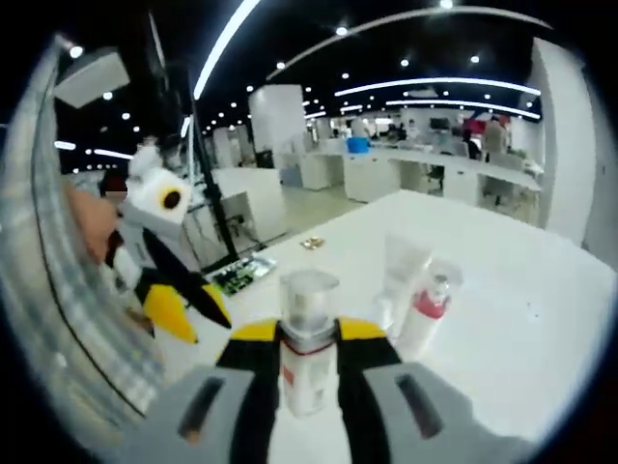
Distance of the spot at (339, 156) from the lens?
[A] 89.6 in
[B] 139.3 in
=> [B]
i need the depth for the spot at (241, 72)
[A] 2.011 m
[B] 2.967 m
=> [B]
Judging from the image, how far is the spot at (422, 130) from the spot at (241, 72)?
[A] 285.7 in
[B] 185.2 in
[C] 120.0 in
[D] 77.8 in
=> [B]
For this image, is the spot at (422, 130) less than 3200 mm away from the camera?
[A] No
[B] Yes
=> [A]
